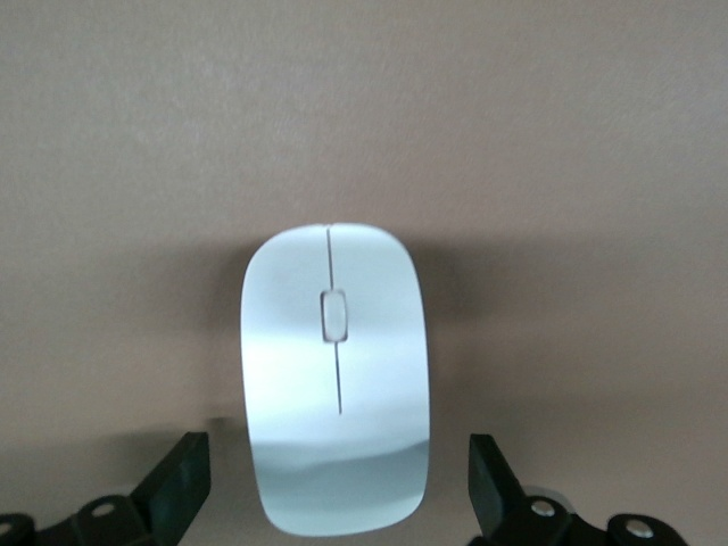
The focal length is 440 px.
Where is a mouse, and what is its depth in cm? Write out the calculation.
Pixel: (334, 336)
Endpoints: (243, 385), (428, 373)
Apparent size = √((428 - 243)² + (385 - 373)²) = 185 px
Real size ≈ 5.7 cm
Distance = focal length · real size / apparent size = 440 · 5.7 / 185 = 13.6 cm
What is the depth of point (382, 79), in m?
0.140
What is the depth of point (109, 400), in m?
0.150
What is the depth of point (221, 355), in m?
0.151
